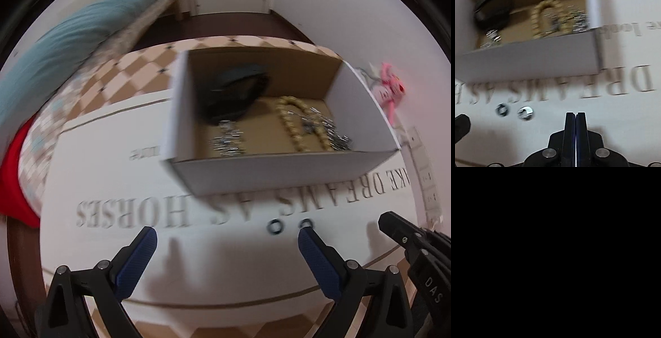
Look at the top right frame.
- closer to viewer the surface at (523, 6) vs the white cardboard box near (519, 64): white cardboard box near (519, 64)
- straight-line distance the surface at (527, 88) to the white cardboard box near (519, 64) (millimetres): 38
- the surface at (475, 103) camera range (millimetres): 198
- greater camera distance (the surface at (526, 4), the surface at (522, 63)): surface at (526, 4)
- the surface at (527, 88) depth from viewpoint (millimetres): 185
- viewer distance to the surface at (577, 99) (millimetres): 166
